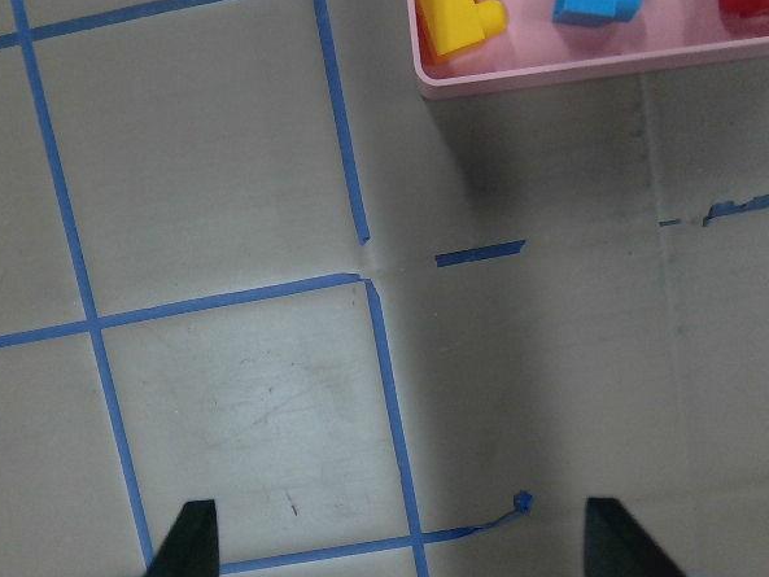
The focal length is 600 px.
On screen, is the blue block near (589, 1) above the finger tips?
Yes.
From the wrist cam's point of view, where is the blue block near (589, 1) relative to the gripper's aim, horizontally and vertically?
Right by 15.1 cm and up by 23.2 cm.
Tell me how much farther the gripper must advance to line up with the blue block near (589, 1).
29.9 cm.
